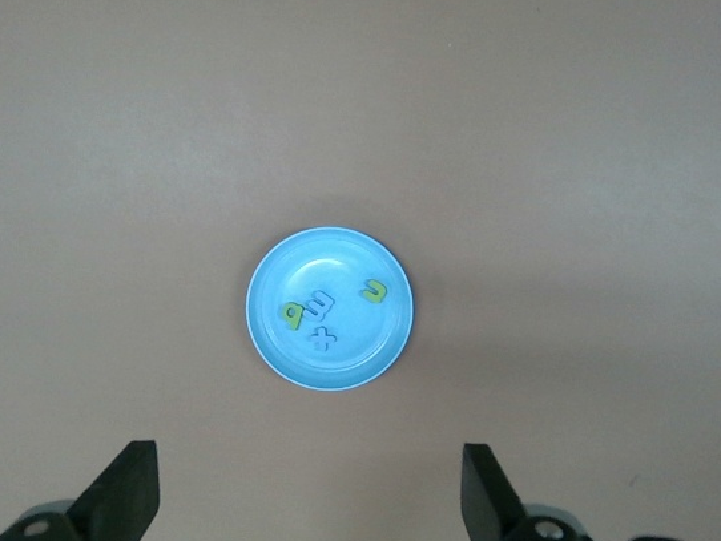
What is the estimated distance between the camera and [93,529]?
0.366 feet

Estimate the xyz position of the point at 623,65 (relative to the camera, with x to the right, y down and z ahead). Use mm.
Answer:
(313, -244, 625)

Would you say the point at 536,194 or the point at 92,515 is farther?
the point at 536,194

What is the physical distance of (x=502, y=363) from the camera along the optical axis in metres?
0.66

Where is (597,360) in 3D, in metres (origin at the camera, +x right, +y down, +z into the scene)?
(0.302, 0.116, 0.663)

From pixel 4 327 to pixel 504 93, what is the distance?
0.68 m

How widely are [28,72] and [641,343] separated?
0.82 meters

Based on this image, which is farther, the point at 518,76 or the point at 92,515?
the point at 518,76

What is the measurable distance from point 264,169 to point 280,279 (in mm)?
135

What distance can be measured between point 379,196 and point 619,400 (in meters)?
0.41

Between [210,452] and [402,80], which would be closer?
[402,80]

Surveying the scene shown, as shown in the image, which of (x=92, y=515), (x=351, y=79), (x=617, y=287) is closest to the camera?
(x=92, y=515)

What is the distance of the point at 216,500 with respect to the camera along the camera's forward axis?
2.184 ft

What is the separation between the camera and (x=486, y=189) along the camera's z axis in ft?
2.08

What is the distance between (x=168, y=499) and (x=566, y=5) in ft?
2.59

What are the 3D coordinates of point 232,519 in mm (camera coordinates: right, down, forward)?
(-170, 330, 670)

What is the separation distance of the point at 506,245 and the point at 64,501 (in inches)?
26.13

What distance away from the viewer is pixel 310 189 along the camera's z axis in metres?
0.63

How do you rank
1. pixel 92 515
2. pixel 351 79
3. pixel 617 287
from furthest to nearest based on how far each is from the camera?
1. pixel 617 287
2. pixel 351 79
3. pixel 92 515

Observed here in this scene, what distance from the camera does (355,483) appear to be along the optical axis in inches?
26.40

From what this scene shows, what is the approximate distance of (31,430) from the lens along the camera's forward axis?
64.5 cm

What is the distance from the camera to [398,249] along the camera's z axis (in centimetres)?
63.9

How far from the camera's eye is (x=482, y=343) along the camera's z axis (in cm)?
65.5
